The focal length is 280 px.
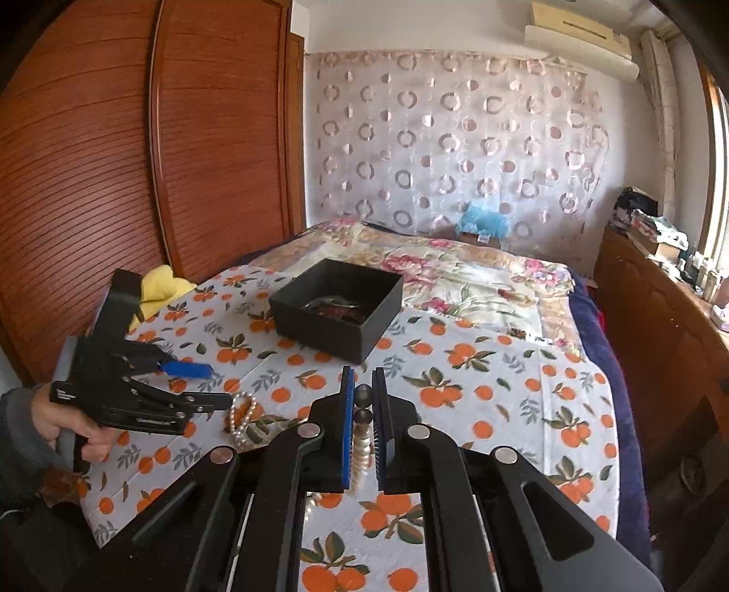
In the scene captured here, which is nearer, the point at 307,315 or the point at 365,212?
the point at 307,315

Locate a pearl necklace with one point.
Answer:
[363,444]

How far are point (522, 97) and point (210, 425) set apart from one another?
223.9 cm

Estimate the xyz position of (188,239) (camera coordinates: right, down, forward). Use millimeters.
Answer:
(-659, -255, 891)

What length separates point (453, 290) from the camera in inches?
40.04

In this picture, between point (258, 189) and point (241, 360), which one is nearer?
point (241, 360)

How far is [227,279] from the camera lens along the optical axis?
49.1 cm

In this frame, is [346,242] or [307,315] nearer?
[307,315]

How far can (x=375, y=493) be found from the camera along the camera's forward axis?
0.19 metres

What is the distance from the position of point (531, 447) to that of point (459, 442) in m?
0.07

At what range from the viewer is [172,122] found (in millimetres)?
636

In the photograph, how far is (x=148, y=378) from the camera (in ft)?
0.91

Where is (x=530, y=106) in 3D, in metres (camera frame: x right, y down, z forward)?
(1.138, -1.368, 1.286)

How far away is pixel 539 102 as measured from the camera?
123.1 cm

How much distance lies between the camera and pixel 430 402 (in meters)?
0.27

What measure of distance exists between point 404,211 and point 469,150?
2.308ft

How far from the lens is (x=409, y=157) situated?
184.5 centimetres

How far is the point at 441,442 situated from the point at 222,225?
1200mm
